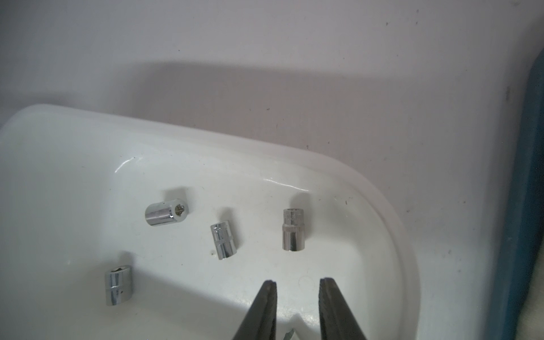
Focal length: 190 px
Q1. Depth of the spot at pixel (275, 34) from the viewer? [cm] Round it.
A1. approximately 15 centimetres

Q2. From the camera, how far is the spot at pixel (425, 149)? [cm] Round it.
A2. approximately 13 centimetres

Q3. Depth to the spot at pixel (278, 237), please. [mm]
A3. approximately 141 millimetres

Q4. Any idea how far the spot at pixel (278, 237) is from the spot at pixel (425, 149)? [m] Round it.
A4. approximately 0.11 metres

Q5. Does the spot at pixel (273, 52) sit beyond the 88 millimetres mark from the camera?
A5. yes

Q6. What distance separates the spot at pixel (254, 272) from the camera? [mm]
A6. approximately 145 millimetres

